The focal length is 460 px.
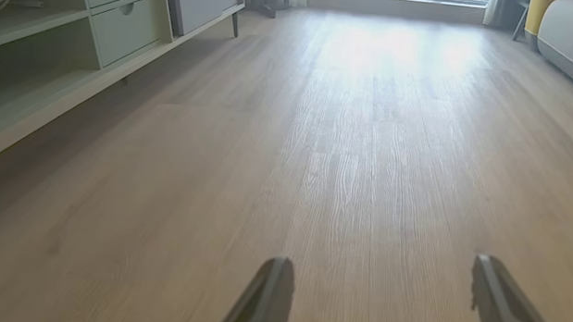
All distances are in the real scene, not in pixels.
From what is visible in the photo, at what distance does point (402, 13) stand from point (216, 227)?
119.59 inches

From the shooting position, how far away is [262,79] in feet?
6.728

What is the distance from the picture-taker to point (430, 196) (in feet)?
3.738

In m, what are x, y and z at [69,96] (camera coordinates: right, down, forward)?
(-0.518, -0.151, 1.279)

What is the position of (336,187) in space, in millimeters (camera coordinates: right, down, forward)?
(128, 69, 1200)

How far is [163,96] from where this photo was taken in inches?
72.42

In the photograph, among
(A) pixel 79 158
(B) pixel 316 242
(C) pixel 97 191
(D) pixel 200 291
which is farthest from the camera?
(A) pixel 79 158

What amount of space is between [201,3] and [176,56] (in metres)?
0.361

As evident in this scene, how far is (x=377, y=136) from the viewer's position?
149.6cm

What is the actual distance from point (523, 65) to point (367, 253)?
1.982m

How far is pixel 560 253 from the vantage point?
889 millimetres

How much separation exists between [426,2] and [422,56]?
1285mm

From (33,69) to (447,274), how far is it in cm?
123.4

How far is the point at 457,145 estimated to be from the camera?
1.420 metres

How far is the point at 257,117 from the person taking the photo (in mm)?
1650

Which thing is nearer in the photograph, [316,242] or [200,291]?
[200,291]

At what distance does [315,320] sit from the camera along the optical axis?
77.6cm

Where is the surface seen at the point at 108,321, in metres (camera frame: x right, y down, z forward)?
(-0.295, 0.273, 0.818)

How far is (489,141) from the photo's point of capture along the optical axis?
4.784 ft

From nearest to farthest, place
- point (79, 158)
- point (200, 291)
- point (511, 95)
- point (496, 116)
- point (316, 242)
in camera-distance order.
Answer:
point (200, 291) < point (316, 242) < point (79, 158) < point (496, 116) < point (511, 95)

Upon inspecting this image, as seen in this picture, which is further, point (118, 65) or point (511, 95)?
point (511, 95)

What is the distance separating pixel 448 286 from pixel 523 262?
0.654 feet

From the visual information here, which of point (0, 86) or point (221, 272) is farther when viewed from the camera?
point (0, 86)
